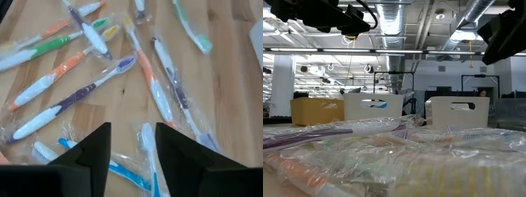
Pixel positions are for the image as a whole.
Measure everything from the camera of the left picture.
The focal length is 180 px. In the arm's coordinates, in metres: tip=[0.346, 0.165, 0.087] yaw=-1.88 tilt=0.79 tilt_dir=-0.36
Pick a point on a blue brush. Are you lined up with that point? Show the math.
Blue brush: at (125, 171)
Spot straight below the gripper: (121, 152)
Gap right in the picture ≈ 0.004 m
Gap up in the picture ≈ -0.019 m
Picture right, in the arm's axes = (cos(yaw), sin(yaw)) = (cos(-1.88), sin(-1.88)) = (-0.304, -0.953)
Picture up, in the arm's axes = (-sin(yaw), cos(yaw)) = (0.953, -0.304)
Move = gap right × picture right + gap up × picture up = 0.004 × (-0.304, -0.953) + (-0.019) × (0.953, -0.304) = (-0.019, 0.002) m
Target = tip + move = (0.346, 0.165) + (-0.019, 0.002) = (0.327, 0.167) m
Distance to move = √((-0.019)² + 0.002²) = 0.019 m
Lined up (within 0.02 m)? 0.019 < 0.02, so yes
